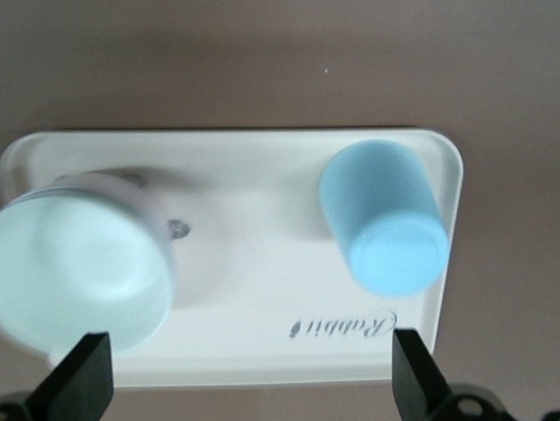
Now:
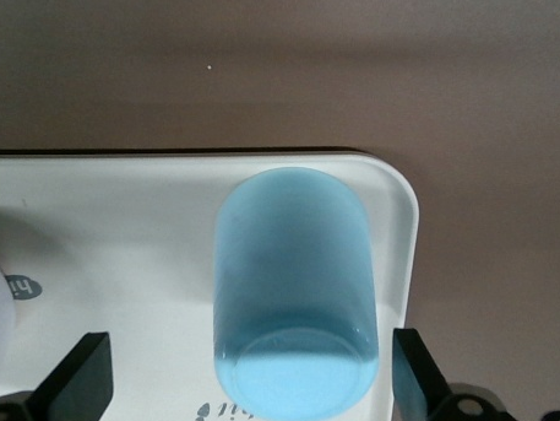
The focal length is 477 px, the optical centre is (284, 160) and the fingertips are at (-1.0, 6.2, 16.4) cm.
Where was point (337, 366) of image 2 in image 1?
[425, 252]
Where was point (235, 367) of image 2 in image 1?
[362, 253]
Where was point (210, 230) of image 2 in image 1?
[315, 185]
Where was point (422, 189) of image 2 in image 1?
[465, 154]
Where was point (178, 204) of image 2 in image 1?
[294, 166]
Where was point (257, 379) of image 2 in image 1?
[375, 262]
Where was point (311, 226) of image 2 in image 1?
[396, 172]
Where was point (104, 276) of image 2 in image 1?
[236, 220]
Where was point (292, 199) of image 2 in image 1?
[380, 157]
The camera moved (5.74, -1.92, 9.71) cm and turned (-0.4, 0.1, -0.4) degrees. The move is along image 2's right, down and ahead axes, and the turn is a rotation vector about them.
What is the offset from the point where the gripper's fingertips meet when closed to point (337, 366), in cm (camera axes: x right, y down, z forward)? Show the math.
Same point in image 1: (425, 252)
Lens distortion: small
With the camera's turn undone = (425, 252) rotated by (0.4, -0.1, 0.4) degrees = (423, 249)
Disparity in y = 249 - 366 = -117 px
Pixels from centre = 249 - 160 = 89 px
Depth = (focal length · move down - pixels from centre · move ahead) / disparity = (477 · (-1.92) - 89 · 9.71) / (-117) = (-915.84 - 864.19) / (-117) = -1780.03 / (-117) = 15.2 cm
Right of the camera = (x - centre x) · depth / focal length = (337 - 284) · 15.2 / 477 = 1.7 cm
Down from the camera = (y - centre y) · depth / focal length = (366 - 160) · 15.2 / 477 = 6.6 cm
From the fingertips = (right, down, depth) - fingertips = (1.7, 6.6, 15.2) - (-1.0, 6.2, 16.4) = (2.7, 0.4, -1.2) cm
Would closing now pinch that exact spot? maybe
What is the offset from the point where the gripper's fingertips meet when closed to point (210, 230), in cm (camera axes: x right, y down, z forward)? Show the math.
Same point in image 1: (315, 185)
Lens distortion: small
With the camera's turn undone = (315, 185) rotated by (0.4, -0.1, 0.4) degrees = (314, 182)
Disparity in x = 314 - 210 = 104 px
Pixels from centre = 314 - 284 = 30 px
Depth = (focal length · move right - pixels from centre · move ahead) / disparity = (477 · 5.74 - 30 · 9.71) / 104 = (2737.98 - 291.3) / 104 = 2446.68 / 104 = 23.5 cm
Right of the camera = (x - centre x) · depth / focal length = (210 - 284) · 23.5 / 477 = -3.6 cm
Down from the camera = (y - centre y) · depth / focal length = (230 - 160) · 23.5 / 477 = 3.4 cm
From the fingertips = (right, down, depth) - fingertips = (-3.6, 3.4, 23.5) - (-1.0, 6.2, 16.4) = (-2.6, -2.8, 7.1) cm
Would closing now pinch that exact spot? no
